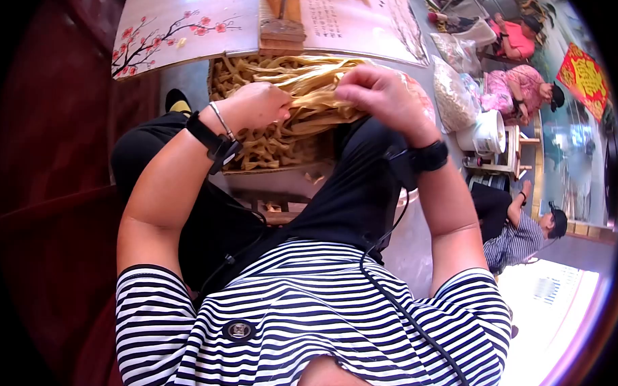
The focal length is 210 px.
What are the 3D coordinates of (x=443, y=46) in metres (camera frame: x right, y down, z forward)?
(1.069, -1.116, 1.048)

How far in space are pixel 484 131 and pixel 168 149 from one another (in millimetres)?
1611

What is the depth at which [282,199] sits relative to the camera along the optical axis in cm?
73.6

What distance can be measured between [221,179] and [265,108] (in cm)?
48.6

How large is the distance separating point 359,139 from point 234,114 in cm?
25.4

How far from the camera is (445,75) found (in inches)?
38.23

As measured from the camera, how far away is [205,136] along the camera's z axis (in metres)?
0.238

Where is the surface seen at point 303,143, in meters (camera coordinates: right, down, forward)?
(-0.016, -0.133, 0.550)

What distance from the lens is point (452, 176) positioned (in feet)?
0.806

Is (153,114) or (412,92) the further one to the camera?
(153,114)

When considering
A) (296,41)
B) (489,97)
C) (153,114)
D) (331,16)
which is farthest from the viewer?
(489,97)

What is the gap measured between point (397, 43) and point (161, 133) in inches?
18.65

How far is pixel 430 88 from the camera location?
1155mm

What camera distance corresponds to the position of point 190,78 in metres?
0.593

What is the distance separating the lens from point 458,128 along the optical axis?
1084 mm

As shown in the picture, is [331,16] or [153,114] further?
[153,114]

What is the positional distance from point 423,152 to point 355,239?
20.4 centimetres

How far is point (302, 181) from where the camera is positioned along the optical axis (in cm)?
78.3

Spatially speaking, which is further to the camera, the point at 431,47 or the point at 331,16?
the point at 431,47

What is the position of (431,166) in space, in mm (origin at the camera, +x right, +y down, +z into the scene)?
(172, -35, 252)

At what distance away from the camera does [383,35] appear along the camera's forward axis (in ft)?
0.954

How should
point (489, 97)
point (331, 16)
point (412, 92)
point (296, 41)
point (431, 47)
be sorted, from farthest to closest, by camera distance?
point (431, 47) → point (489, 97) → point (412, 92) → point (331, 16) → point (296, 41)

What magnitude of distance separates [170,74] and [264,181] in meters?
0.557
